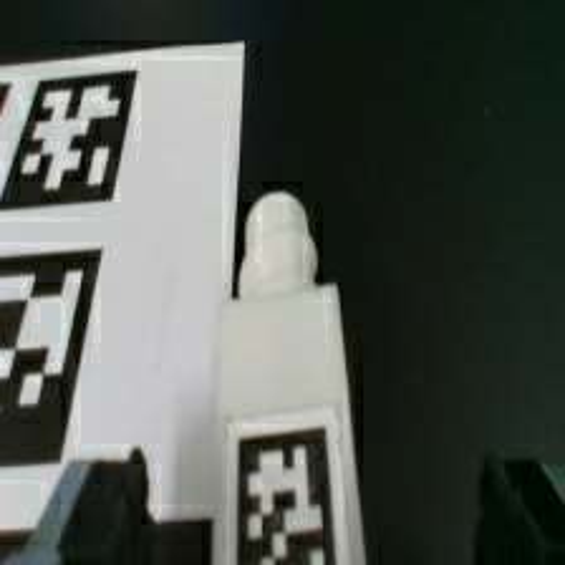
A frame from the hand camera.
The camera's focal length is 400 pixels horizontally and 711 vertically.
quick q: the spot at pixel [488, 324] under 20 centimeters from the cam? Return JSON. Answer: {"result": true}
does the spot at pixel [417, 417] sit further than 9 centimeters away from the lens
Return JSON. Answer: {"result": true}
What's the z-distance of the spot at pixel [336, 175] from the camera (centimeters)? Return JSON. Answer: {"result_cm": 15.6}
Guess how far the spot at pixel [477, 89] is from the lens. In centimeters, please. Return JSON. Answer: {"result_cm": 17.0}
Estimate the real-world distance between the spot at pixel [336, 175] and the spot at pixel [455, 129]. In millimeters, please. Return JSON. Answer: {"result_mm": 50}
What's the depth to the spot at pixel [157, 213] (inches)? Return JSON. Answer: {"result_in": 6.0}
